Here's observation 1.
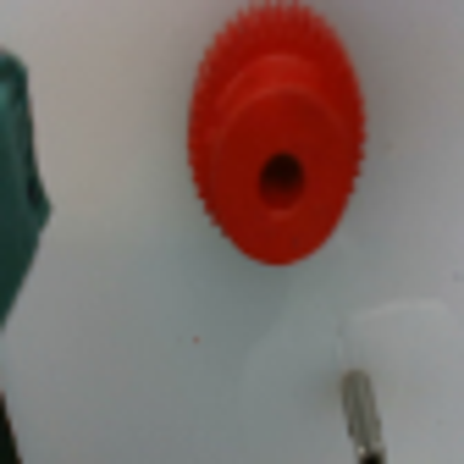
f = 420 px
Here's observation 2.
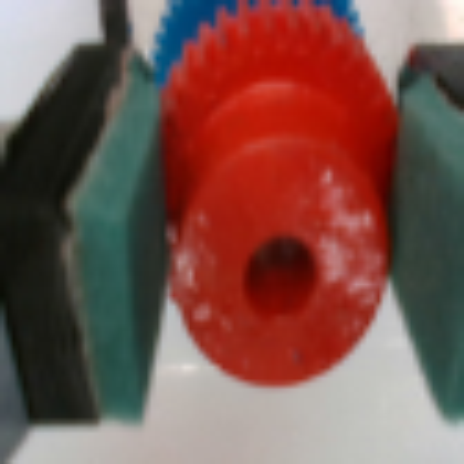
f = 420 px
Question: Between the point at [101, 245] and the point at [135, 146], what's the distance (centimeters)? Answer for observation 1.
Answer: ~6.9 cm.

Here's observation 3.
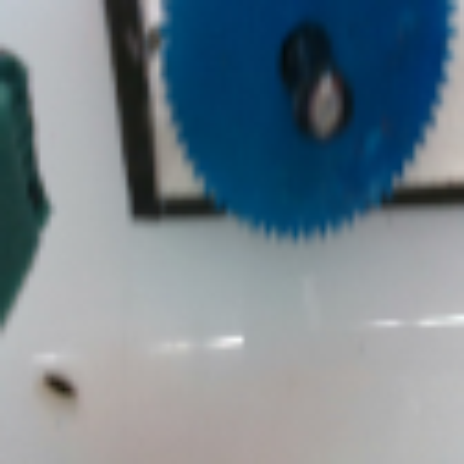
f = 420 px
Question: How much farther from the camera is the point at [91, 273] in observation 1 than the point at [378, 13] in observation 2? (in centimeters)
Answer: 5.1 cm.

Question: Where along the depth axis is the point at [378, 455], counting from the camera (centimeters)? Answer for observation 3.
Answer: ~36.1 cm.

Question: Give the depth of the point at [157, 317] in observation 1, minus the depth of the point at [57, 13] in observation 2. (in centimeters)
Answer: 5.3 cm.

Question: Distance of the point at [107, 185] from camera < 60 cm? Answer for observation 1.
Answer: Yes.

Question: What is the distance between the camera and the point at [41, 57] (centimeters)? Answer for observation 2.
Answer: ~23.6 cm.

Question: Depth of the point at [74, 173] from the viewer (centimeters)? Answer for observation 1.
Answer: ~24.5 cm.

